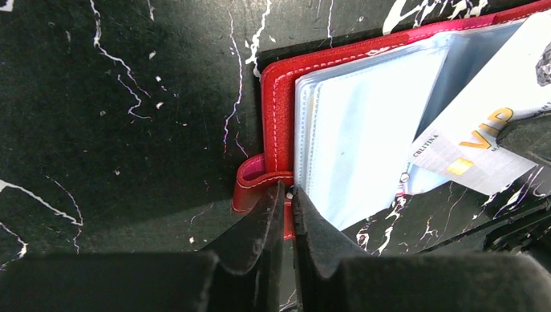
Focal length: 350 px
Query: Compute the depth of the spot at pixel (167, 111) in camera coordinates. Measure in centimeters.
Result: The depth is 11.2 cm.
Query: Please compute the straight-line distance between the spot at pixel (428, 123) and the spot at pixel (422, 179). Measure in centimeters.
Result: Approximately 4.1 cm.
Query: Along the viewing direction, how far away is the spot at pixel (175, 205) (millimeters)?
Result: It's roughly 141 mm from the lens.
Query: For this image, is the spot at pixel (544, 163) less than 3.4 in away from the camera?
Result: no
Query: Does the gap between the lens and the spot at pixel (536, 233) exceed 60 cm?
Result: no
